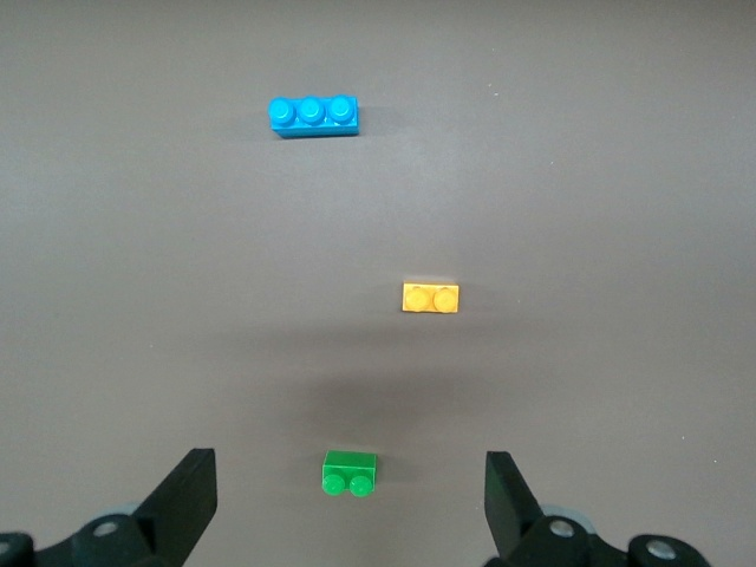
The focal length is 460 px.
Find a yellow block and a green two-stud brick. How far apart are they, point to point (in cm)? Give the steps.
Yellow block: pixel (421, 298), depth ≈ 51.3 cm
Green two-stud brick: pixel (350, 471), depth ≈ 54.7 cm
Gap in the image plane ≈ 22.4 cm
Depth gap = 54.7 - 51.3 = 3.4 cm
Straight-line distance = √(gap in the image plane² + depth gap²) = √(22.4² + 3.4²) = 22.7 cm
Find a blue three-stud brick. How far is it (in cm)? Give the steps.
Location: (308, 117)
Edge pixels: (270, 117), (357, 114)
Size in pixels = √((357 - 270)² + (117 - 114)²) = 87 px
Actual size ≈ 9.3 cm
Distance from the camera = focal length × actual size / size in pixels = 460 × 9.3 / 87 = 49.2 cm
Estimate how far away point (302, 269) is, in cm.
55.2
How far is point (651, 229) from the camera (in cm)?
54.2
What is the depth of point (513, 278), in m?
0.55
